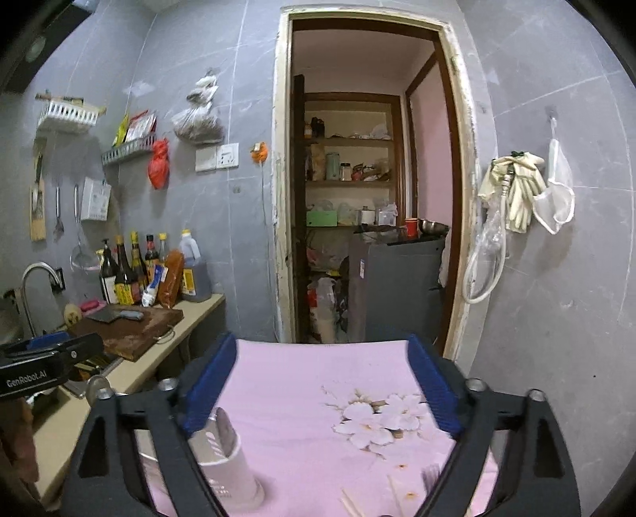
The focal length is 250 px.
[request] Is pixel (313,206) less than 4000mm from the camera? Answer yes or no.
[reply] Yes.
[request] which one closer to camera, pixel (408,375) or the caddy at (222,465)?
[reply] The caddy at (222,465).
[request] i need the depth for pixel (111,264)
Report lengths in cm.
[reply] Roughly 66.3cm.
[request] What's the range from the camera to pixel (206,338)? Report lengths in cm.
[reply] Roughly 90.9cm.
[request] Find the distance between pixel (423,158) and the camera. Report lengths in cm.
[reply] Roughly 154.7cm.
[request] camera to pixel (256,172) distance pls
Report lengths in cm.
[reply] Roughly 76.7cm.
